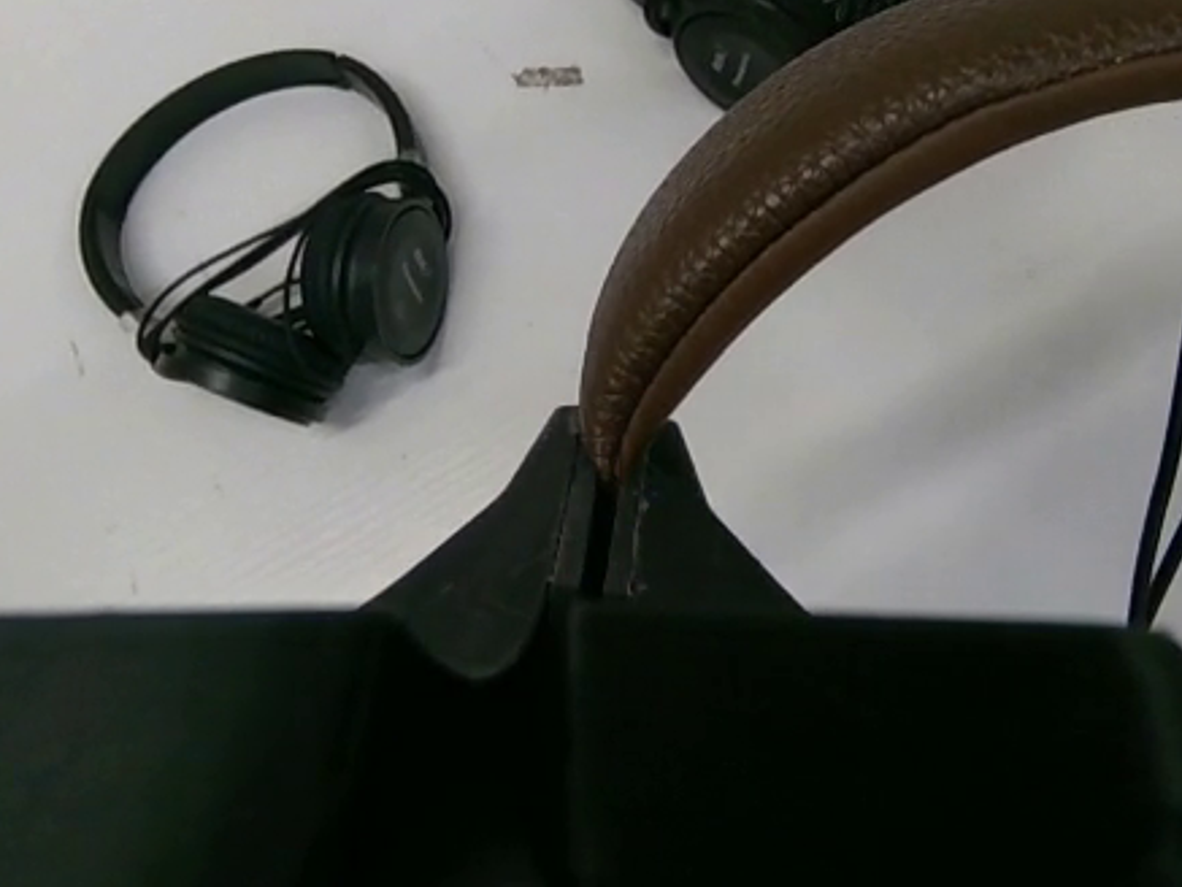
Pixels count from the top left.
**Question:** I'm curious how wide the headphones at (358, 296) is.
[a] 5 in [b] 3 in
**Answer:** a

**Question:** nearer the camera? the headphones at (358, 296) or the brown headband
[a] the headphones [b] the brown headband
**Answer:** b

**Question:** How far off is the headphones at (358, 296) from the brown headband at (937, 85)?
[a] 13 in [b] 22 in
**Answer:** a

